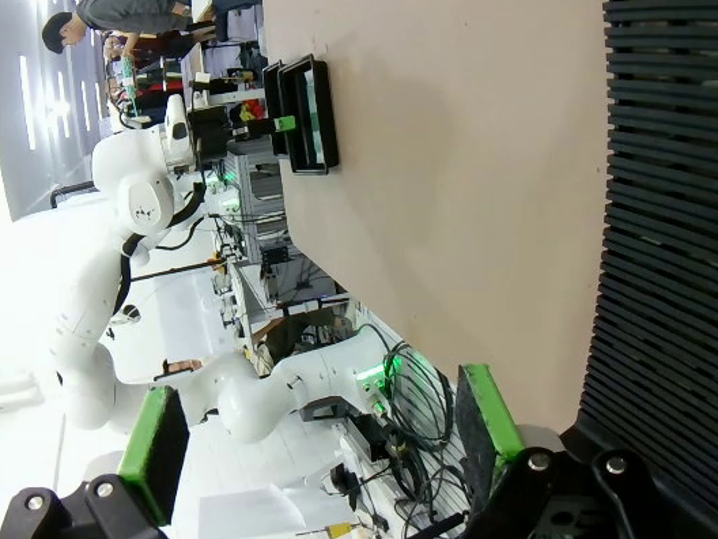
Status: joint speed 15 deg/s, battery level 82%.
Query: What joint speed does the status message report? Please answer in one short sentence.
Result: The reported joint speed is 15 deg/s.
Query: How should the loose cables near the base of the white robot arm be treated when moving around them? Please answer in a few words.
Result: Avoid snagging or pulling them.
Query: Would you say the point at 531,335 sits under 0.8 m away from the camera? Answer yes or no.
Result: Yes
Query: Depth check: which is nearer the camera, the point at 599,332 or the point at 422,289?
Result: The point at 599,332
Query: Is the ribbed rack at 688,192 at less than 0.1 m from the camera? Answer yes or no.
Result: No
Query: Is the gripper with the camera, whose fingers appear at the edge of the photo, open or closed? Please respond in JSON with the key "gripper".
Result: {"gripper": "open"}
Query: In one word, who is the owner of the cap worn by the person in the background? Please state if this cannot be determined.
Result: Unknown
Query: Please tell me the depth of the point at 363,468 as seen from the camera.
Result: ~1.279 m
